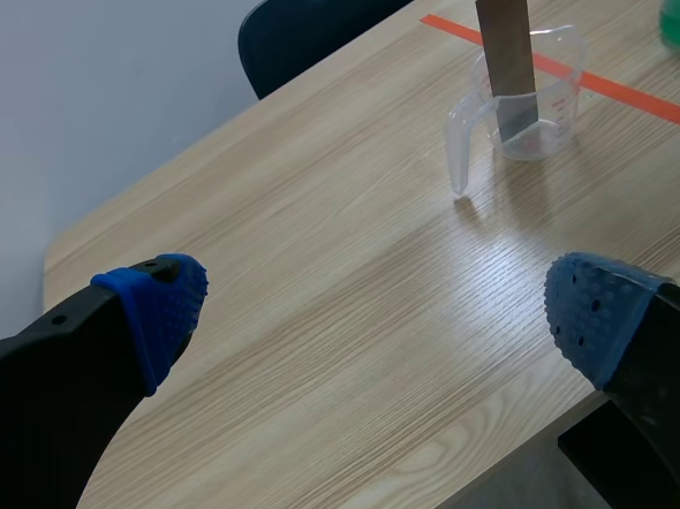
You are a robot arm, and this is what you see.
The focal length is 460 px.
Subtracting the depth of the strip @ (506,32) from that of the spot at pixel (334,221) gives 4.9 in.
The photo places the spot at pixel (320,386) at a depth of 14.2 in.
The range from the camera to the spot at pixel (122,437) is 15.8 in.
